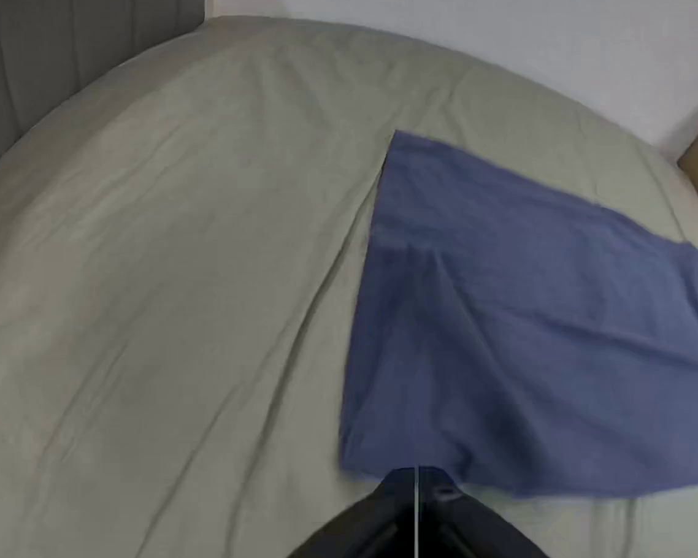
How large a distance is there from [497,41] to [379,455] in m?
0.987

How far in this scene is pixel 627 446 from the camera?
0.596ft

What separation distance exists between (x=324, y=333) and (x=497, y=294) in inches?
5.50

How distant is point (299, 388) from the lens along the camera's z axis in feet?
0.632

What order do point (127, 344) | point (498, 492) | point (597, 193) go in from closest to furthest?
1. point (498, 492)
2. point (127, 344)
3. point (597, 193)

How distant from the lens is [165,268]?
23.5cm

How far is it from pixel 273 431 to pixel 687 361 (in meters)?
0.406

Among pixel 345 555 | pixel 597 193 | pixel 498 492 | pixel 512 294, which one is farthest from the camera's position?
pixel 597 193

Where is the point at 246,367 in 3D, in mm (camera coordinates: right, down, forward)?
(-61, 50, 197)

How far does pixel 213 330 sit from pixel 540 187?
15.31 inches

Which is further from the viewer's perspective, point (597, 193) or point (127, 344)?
point (597, 193)

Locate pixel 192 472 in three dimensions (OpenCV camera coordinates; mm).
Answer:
(-87, 97, 155)

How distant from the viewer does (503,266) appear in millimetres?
277

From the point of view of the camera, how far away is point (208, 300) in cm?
22.3

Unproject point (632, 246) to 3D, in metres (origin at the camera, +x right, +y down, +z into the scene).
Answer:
(0.357, -0.055, 0.346)

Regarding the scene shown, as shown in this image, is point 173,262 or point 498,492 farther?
point 173,262

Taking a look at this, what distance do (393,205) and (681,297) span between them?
392mm

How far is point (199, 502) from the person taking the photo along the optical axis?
0.478 ft

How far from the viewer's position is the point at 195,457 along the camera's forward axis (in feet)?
0.526

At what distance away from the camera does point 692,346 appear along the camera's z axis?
25.7cm

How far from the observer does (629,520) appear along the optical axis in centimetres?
14.5

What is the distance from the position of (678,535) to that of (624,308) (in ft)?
0.740

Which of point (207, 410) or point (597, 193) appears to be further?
point (597, 193)
